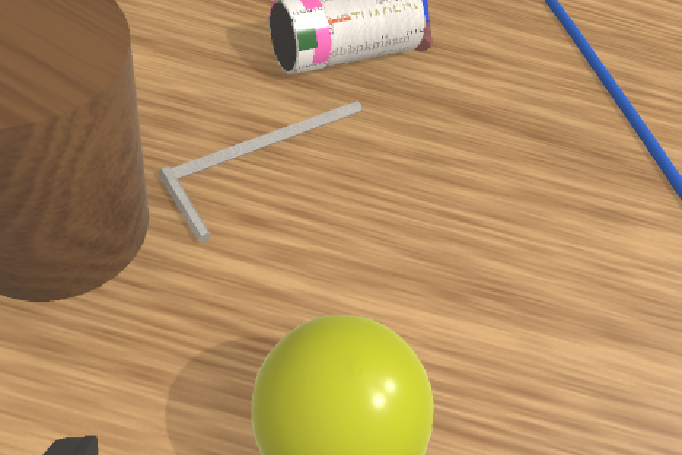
How deep is the ball relative to the fingertips, in the gripper's pointing direction? Answer in a sentence. -> It's 2.7 cm.
Would the hand remain short of the battery following a 20 cm forward move along its axis? Answer yes or no. -> no
Is the hex key less than 20 cm from the gripper's fingertips? Answer yes or no. -> yes
Relative to the hand, does the cylinder fall on the left or right? Answer in a sentence. -> That's left.
Quick one: in the hand's frame, is the cylinder up or down from the tool line, and how far? Answer in a sentence. -> The cylinder is 4.5 cm up.
What's the forward offset of the cylinder from the fingertips along the tool axis? Tell me briefly. -> Roughly 3.4 cm.
what correction lines the end effector up with the battery? horizontal and vertical
Answer in a sentence. -> Move 0.7 cm left and 6.4 cm up.
